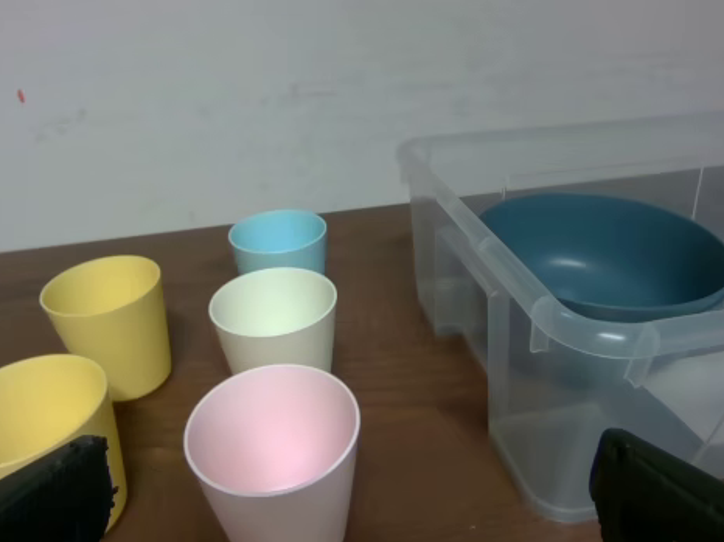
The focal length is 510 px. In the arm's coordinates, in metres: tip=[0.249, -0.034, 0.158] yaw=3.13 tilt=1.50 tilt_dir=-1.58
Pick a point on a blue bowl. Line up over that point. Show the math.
Blue bowl: pixel (625, 258)
Going straight down, the gripper lands: below the picture
Error right in the picture ≈ 0.219 m
Error up in the picture ≈ 0.282 m
Picture right, in the arm's axes = (cos(yaw), sin(yaw)) = (cos(3.13), sin(3.13)) = (-1.000, 0.012)
Picture up, in the arm's axes = (-sin(yaw), cos(yaw)) = (-0.012, -1.000)
Move = error right × picture right + error up × picture up = 0.219 × (-1.000, 0.012) + 0.282 × (-0.012, -1.000) = (-0.222, -0.279) m
New position = tip + move = (0.249, -0.034) + (-0.222, -0.279) = (0.027, -0.313) m
Distance to move = √((-0.222)² + (-0.279)²) = 0.357 m
Lined up to begin with (within 0.02 m)? 0.357 ≥ 0.02, so no
